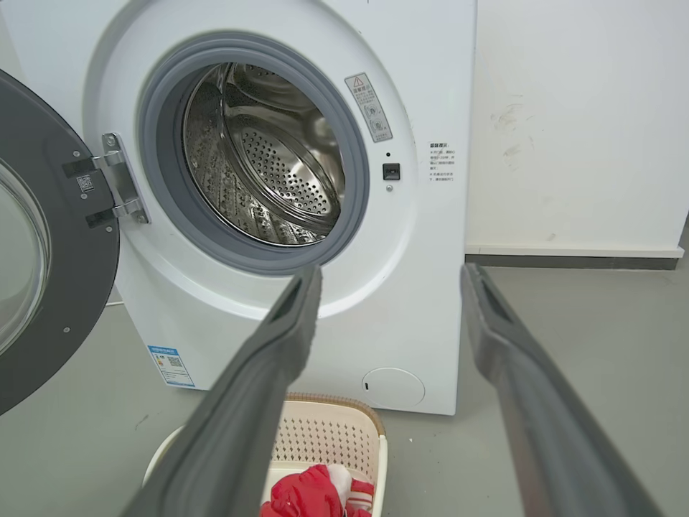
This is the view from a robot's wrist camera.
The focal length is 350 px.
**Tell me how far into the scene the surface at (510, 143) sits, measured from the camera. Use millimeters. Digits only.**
918

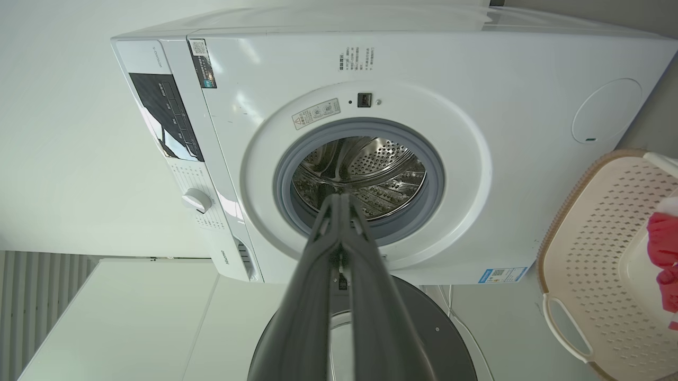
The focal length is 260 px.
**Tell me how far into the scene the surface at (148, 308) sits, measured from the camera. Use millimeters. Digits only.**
1548

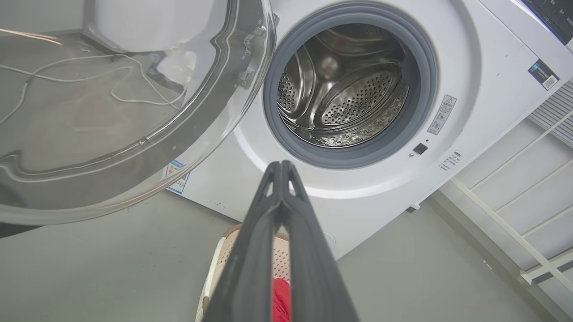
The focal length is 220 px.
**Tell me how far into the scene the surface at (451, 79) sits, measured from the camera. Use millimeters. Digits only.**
409

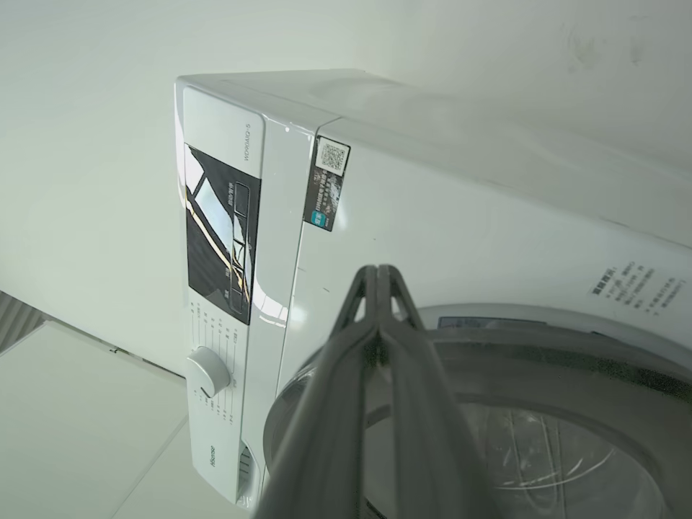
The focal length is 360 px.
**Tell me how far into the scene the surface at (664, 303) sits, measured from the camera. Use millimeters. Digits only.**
216

